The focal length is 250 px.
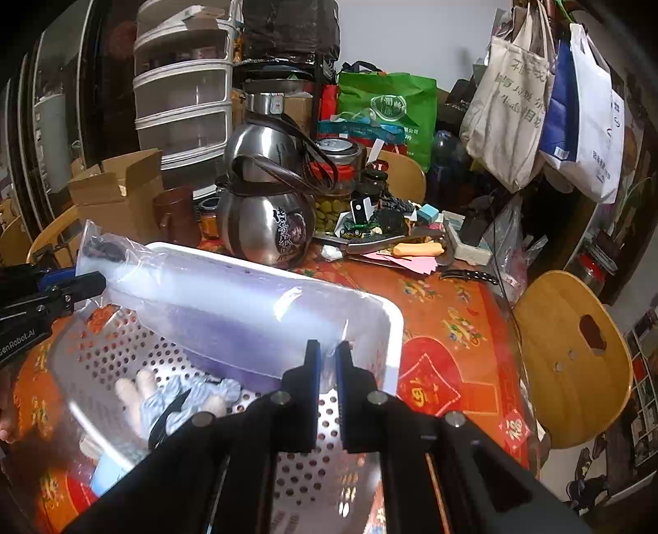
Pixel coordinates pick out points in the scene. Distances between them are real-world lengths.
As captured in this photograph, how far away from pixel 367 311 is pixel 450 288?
0.940ft

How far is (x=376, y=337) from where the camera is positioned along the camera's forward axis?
21.7 cm

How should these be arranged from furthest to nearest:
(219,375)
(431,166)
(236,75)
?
(431,166) > (236,75) > (219,375)

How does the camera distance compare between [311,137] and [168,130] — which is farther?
[311,137]

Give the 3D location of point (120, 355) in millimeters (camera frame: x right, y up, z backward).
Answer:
(-255, -91, -226)

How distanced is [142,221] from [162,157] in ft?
0.470

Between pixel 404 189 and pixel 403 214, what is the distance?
1.172 feet

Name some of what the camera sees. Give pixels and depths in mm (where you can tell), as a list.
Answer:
- basket [382,328]: 211 mm
- bag [230,311]
- striped soft toy [195,393]: 183 mm

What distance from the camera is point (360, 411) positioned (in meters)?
0.076

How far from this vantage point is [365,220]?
463 mm

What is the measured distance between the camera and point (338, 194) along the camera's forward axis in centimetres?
45.0

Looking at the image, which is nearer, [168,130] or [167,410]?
[167,410]

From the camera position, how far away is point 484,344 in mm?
335

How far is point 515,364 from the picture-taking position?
307 millimetres

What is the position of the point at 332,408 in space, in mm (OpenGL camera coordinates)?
(7, -138, -249)

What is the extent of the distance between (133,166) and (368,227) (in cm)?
44.9

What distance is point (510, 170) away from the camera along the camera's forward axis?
1.481 ft

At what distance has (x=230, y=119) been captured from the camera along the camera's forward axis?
0.463 m
